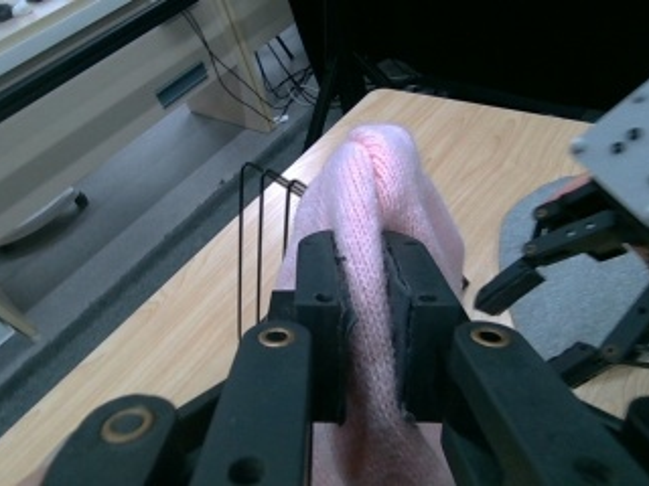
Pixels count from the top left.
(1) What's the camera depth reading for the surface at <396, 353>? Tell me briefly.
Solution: About 8.8 centimetres from the camera.
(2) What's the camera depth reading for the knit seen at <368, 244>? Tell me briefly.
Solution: About 9.7 centimetres from the camera.
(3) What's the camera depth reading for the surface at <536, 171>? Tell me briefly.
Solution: About 53.8 centimetres from the camera.
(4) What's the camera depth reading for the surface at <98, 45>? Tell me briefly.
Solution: About 93.6 centimetres from the camera.
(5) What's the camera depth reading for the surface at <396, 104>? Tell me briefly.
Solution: About 70.3 centimetres from the camera.
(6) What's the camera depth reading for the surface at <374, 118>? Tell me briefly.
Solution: About 69.2 centimetres from the camera.
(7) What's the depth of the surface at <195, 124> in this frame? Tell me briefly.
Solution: Somewhere near 204.1 centimetres.
